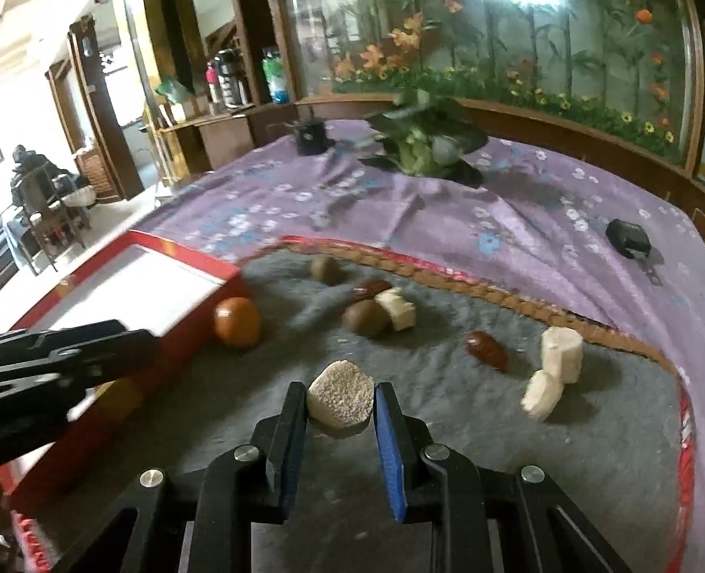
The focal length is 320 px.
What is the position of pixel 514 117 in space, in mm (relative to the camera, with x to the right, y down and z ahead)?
(615, -650, 966)

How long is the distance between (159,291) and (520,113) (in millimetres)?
1244

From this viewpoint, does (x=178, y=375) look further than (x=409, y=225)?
No

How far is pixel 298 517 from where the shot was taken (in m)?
0.12

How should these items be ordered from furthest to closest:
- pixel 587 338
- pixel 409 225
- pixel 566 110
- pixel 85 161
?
pixel 85 161 > pixel 566 110 > pixel 409 225 > pixel 587 338

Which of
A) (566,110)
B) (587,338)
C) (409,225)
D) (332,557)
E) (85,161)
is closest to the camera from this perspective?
(332,557)

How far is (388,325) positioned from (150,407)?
16.8 centimetres

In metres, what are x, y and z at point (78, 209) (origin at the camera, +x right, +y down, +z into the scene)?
(-2.858, -0.905, 2.351)

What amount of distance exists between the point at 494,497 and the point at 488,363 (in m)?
0.12

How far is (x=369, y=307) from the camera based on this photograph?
198mm

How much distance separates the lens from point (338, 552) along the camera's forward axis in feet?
0.35

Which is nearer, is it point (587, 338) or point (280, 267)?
point (587, 338)

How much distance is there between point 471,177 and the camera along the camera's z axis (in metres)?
0.38

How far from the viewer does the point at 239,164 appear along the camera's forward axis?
52.5cm

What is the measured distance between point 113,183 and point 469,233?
4058 millimetres

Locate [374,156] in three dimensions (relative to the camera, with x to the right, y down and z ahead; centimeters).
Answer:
(3.1, -17.9, 41.0)

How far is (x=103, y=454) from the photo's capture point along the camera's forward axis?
0.14 meters

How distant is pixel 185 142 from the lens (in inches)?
70.87

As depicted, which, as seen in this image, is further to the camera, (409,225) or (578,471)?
(409,225)

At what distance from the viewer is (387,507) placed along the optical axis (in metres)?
0.12

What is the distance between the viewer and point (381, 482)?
0.440 ft

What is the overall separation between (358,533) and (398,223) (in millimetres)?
269

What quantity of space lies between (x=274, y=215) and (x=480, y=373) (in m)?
0.29
